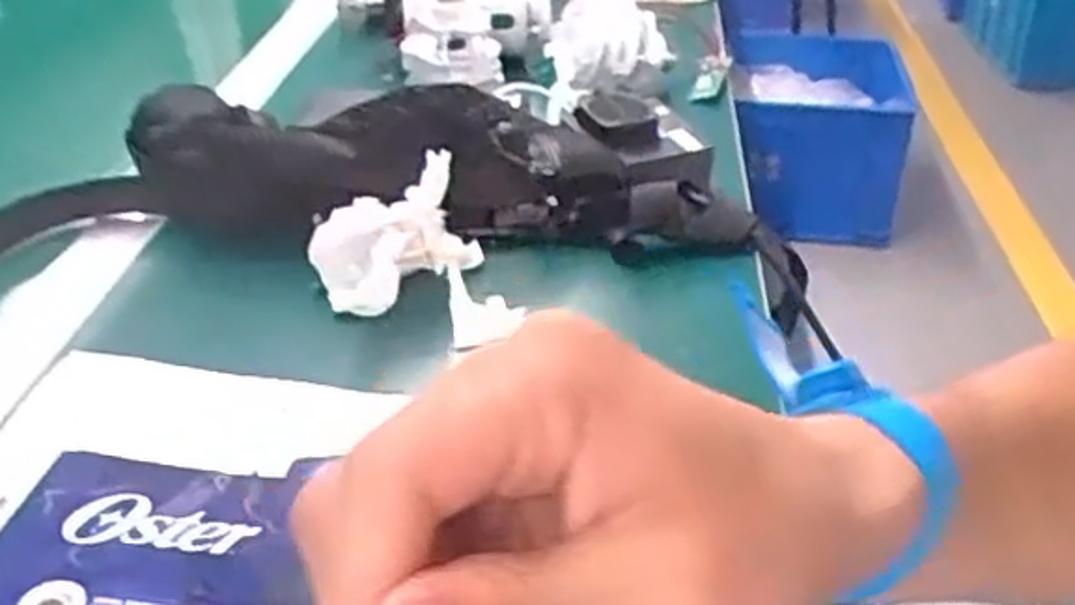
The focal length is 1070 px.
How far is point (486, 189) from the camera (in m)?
0.561
